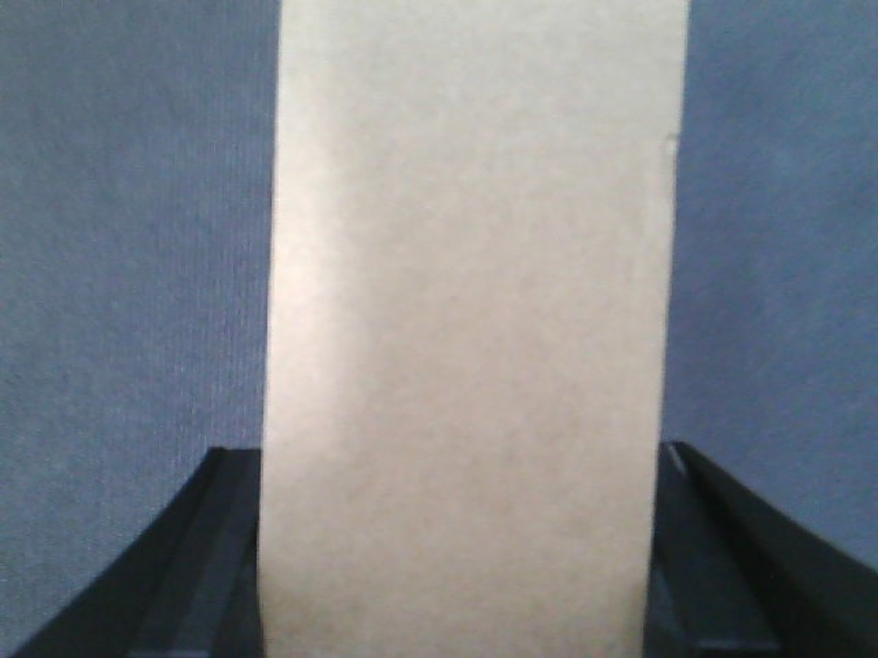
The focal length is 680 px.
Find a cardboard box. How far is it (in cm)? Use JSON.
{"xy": [467, 315], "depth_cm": 7.7}
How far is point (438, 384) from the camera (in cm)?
7.7
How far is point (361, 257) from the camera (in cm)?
7.8
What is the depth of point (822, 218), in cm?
25.3
